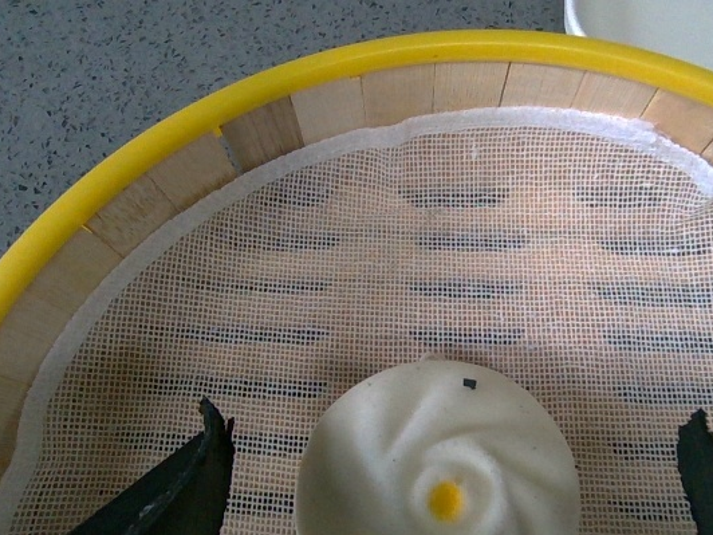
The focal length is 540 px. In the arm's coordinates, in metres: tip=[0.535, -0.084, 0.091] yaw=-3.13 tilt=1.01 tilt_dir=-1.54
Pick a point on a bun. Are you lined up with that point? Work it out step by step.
Bun: at (437, 515)
Where the gripper would land, going straight down: (449, 442)
Gap right in the picture ≈ -0.002 m
Gap up in the picture ≈ -0.014 m
Picture right, in the arm's axes = (cos(yaw), sin(yaw)) = (cos(-3.13), sin(-3.13)) = (-1.000, -0.012)
Picture up, in the arm's axes = (-sin(yaw), cos(yaw)) = (0.012, -1.000)
Move = gap right × picture right + gap up × picture up = -0.002 × (-1.000, -0.012) + (-0.014) × (0.012, -1.000) = (0.002, 0.014) m
Goal = tip + move = (0.535, -0.084) + (0.002, 0.014) = (0.537, -0.070) m
Distance to move = √(0.002² + 0.014²) = 0.014 m
Lined up (within 0.02 m)? 0.014 < 0.02, so yes
